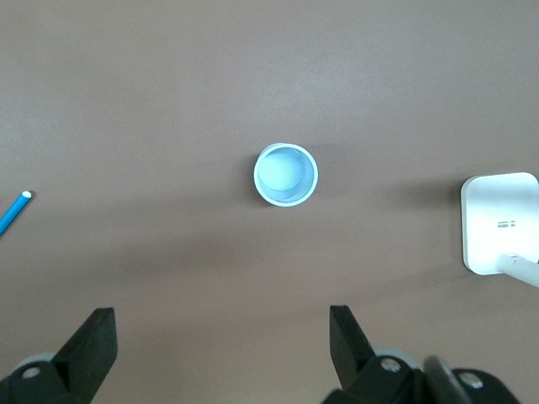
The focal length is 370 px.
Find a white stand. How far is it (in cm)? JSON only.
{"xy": [500, 204], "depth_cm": 59.0}
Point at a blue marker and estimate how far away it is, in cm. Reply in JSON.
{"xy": [22, 201], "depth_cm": 61.0}
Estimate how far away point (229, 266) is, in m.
0.631
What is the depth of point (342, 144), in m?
0.603
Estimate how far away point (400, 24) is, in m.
0.578
